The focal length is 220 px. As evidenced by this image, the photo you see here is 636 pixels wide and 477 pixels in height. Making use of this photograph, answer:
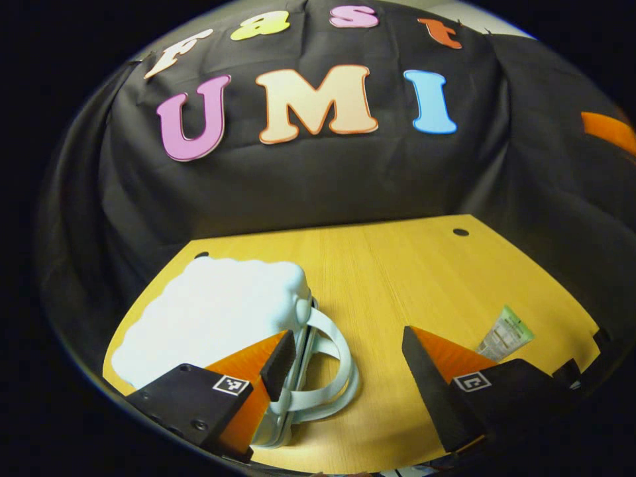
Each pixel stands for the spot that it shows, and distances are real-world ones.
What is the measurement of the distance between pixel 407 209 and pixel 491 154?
0.379 m

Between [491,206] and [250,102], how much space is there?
801 millimetres

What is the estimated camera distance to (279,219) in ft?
2.054

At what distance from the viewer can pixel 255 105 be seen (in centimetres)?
43.1

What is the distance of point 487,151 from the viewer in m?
0.468

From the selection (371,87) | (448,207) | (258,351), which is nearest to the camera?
(258,351)

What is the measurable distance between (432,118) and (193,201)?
76.4 cm

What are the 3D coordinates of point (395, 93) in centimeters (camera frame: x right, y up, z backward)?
(18.2, 43.1, -40.1)

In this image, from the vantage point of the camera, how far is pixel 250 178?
551 millimetres

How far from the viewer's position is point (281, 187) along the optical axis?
56.9cm

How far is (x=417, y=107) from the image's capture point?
1.417 feet

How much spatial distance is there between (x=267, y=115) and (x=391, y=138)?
330mm

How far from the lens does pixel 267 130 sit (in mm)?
470

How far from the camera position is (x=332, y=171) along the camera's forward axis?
1.789 ft

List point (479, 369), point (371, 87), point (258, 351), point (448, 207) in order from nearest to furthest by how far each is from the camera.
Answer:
1. point (479, 369)
2. point (258, 351)
3. point (371, 87)
4. point (448, 207)

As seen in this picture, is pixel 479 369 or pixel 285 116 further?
pixel 285 116

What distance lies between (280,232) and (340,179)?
0.256 meters

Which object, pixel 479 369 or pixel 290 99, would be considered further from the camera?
pixel 290 99

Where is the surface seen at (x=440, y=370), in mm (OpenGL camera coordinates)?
(54, -70, -68)

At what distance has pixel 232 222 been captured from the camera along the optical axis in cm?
63.0

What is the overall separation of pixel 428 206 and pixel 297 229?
418 mm

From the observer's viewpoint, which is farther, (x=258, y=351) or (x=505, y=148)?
(x=505, y=148)

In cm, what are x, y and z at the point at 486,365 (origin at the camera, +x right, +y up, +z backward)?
(7.9, -7.1, -6.0)
